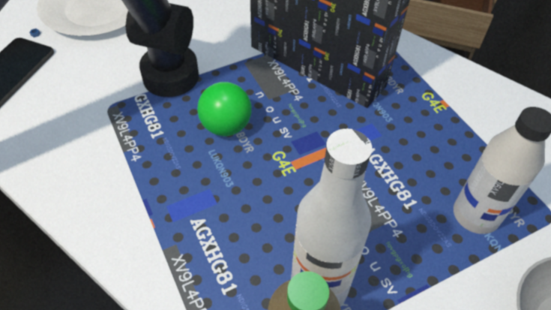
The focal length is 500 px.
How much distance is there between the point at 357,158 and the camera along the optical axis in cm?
33.1

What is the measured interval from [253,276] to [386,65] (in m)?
0.31

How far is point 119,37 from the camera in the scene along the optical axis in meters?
0.75

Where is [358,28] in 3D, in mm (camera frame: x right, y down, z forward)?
(98, -147, 586)

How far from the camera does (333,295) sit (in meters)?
0.40

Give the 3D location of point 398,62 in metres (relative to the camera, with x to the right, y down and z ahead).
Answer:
(0.177, -0.133, 0.723)

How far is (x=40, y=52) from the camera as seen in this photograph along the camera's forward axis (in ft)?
2.34

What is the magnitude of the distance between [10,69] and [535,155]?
0.66 m

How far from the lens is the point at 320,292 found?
366 mm

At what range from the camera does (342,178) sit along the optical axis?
0.34 metres

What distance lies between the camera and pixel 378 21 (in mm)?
562

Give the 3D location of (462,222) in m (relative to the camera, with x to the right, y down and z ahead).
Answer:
(0.207, 0.075, 0.562)

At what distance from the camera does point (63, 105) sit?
66.4 centimetres

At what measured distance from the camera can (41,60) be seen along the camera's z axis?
0.70 m
